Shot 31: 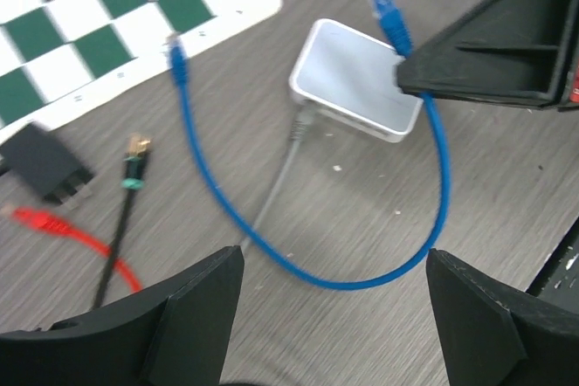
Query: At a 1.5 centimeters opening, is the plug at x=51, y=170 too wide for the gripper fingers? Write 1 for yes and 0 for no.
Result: 1
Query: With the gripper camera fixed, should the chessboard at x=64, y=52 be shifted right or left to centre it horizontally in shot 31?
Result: Right.
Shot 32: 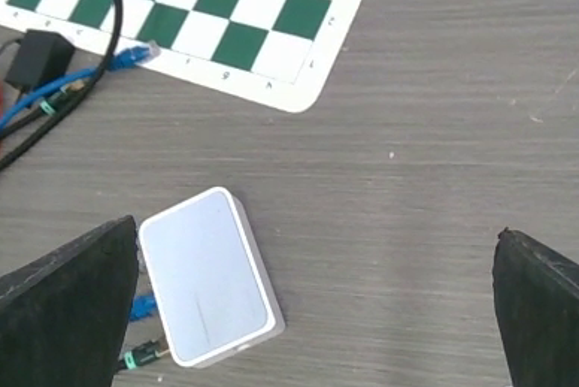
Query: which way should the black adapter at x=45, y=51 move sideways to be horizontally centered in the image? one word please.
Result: Right.
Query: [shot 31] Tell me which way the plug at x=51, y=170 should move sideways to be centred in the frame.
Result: Right.
